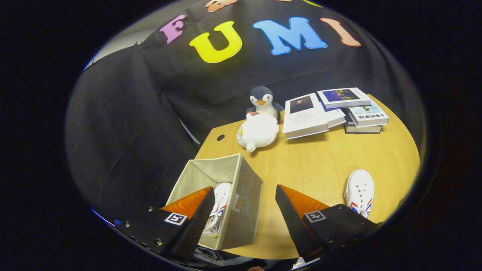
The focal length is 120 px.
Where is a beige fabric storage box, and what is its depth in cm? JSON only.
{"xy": [206, 172], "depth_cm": 38.6}
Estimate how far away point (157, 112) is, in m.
0.761
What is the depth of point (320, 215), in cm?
6.1
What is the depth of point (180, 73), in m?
0.662
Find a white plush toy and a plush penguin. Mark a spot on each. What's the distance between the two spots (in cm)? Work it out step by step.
White plush toy: at (257, 134), depth ≈ 46.3 cm
Plush penguin: at (266, 106), depth ≈ 52.5 cm
Offset across the image ≈ 15.7 cm
Depth offset = 52.5 − 46.3 = 6.2 cm
Straight-line distance = √(offset across the image² + depth offset²) = √(15.7² + 6.2²) = 16.9 cm
